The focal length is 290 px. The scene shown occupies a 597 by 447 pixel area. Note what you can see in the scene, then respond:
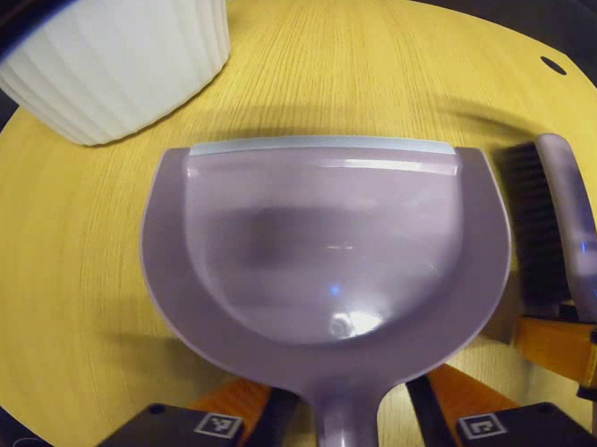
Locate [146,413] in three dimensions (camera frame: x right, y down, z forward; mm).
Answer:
(-58, 70, 68)

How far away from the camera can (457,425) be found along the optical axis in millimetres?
54

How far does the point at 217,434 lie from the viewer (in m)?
0.061

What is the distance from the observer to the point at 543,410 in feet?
0.149

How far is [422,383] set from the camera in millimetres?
91

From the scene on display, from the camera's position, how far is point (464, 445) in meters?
0.045

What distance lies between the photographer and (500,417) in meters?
0.051

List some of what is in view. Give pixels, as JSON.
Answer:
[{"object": "lilac dustpan", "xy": [323, 238]}, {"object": "broom", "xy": [569, 220]}, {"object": "wooden desktop", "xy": [46, 291]}, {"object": "white ribbed garbage bin", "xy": [123, 41]}]

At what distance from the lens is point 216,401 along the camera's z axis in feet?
0.282

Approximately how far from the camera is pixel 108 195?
0.525ft
